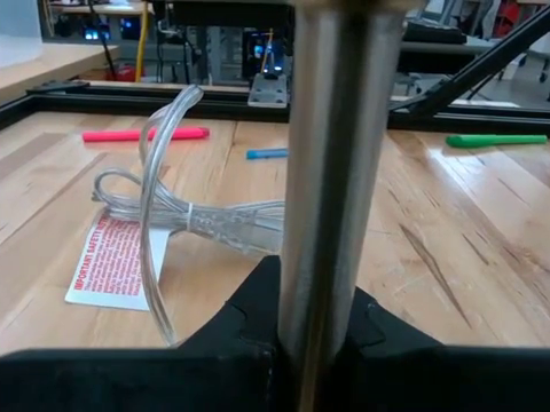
- Which one is farther, camera-wise: point (512, 255) or point (273, 264)? Format: JSON
- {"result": "point (512, 255)"}
- Between the red-and-white tag at (112, 262) and point (413, 177), what's the distance in millimetres? Format: JSON
- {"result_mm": 261}
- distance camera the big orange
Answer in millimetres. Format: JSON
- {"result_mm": null}
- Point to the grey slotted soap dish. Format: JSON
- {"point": null}
- Where in the image can you see the metal post? Format: JSON
- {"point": [332, 172]}
